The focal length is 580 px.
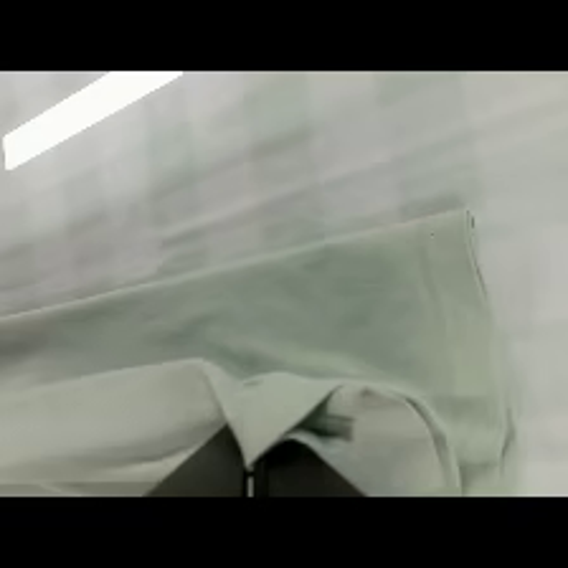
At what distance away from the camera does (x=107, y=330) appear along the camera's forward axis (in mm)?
369

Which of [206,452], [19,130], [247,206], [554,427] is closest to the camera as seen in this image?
[206,452]

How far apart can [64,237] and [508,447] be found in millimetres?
312

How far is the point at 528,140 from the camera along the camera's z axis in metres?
0.258

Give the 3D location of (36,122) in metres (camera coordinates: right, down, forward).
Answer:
(-0.157, -0.145, 0.436)

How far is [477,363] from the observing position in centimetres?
26.0

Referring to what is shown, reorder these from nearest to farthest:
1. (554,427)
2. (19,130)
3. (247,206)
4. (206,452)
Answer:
(206,452), (554,427), (247,206), (19,130)

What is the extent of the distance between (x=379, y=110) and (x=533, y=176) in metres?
0.083

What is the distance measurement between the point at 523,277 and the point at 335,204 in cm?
9.9

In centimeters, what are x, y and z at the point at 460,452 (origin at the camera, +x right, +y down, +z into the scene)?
(9.5, 6.0, 25.9)

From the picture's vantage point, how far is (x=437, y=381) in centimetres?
26.6

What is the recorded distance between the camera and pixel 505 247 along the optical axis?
0.856 feet

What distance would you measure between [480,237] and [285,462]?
0.169 m

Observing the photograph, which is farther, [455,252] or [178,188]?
[178,188]

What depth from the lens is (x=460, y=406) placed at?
261 mm

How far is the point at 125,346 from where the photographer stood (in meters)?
0.360

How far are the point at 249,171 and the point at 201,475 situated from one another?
9.06 inches

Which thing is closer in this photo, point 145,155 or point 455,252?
point 455,252

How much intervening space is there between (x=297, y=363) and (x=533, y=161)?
143 mm

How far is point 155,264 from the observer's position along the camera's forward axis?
1.214ft

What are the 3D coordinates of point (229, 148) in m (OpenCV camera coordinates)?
(-0.010, -0.099, 0.343)

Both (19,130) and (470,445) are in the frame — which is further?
(19,130)

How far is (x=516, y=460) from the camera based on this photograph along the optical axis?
0.837ft
